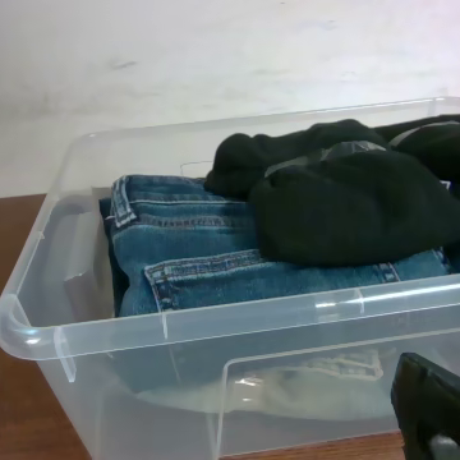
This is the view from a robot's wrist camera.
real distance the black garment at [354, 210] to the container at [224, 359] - 11.4 cm
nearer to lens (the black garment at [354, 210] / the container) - the container
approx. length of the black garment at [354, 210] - 11.4 cm
